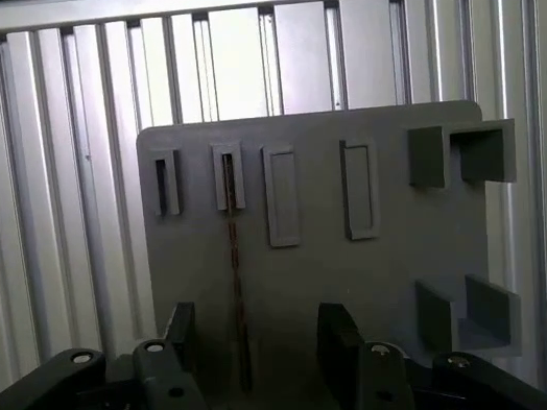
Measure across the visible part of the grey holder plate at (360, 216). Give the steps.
Real span ≈ 20.4 cm
Opposite edges: (152, 282), (485, 253)
Apparent span = √((485 - 152)² + (282 - 253)²) = 334 px
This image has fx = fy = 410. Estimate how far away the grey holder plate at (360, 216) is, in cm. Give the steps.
Depth = focal length × real span / apparent span = 410 × 20.4 / 334 = 25.0 cm
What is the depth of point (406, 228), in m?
0.247
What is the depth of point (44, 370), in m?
0.096
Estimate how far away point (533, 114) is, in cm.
25.2
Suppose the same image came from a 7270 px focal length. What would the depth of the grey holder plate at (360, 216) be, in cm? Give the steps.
Depth = focal length × real span / apparent span = 7270 × 20.4 / 334 = 444.0 cm
